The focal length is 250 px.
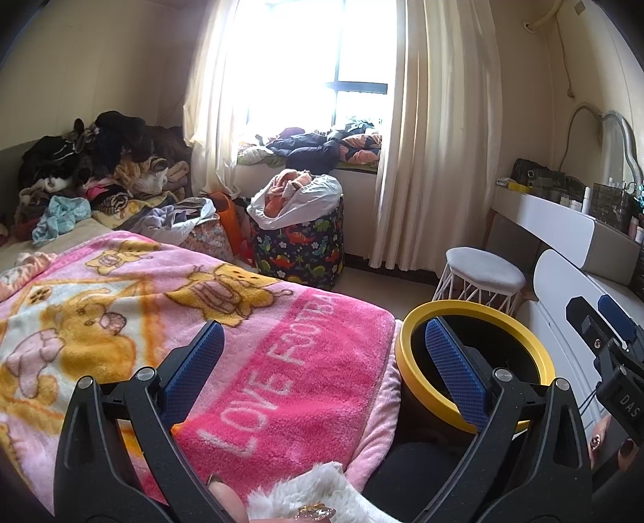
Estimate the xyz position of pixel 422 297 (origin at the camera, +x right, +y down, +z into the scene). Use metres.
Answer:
(0.591, 0.245, 1.366)

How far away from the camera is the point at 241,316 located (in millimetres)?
369

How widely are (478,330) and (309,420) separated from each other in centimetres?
34.8

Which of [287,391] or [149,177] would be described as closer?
[287,391]

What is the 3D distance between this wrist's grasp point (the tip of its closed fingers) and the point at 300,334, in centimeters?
22.4

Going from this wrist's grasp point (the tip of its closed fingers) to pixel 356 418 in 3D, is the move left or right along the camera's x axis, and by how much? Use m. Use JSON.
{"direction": "right", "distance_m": 0.036}

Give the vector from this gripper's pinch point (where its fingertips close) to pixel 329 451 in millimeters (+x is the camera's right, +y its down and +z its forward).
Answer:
(7, 149, 48)

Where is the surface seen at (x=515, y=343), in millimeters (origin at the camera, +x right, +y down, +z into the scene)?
(340, 154, 316)

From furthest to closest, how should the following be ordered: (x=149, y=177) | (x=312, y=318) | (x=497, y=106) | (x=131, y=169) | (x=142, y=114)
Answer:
(x=142, y=114) > (x=149, y=177) > (x=131, y=169) > (x=497, y=106) > (x=312, y=318)

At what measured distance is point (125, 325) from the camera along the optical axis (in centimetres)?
27.8

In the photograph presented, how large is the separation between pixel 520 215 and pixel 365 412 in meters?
1.063

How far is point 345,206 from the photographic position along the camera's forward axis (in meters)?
1.502

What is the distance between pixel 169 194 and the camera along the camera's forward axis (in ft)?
4.920

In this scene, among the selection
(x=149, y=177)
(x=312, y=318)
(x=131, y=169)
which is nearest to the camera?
(x=312, y=318)

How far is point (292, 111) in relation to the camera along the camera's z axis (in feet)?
6.935

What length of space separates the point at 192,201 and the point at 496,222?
1.877 meters

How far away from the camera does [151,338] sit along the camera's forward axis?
268 mm

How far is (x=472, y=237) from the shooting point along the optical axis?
1242 mm

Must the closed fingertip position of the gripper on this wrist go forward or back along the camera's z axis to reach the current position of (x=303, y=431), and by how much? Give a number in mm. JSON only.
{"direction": "forward", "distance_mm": 62}

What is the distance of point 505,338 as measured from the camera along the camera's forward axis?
0.338 m

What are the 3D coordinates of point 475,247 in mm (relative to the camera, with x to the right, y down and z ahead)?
(909, -49, 1268)

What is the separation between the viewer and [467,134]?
1.027 meters

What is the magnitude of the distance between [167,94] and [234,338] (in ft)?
8.446

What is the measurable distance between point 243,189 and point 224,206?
0.889ft

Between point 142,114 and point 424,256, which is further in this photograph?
point 142,114

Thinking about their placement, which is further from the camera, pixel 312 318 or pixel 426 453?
pixel 312 318

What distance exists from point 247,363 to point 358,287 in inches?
47.25
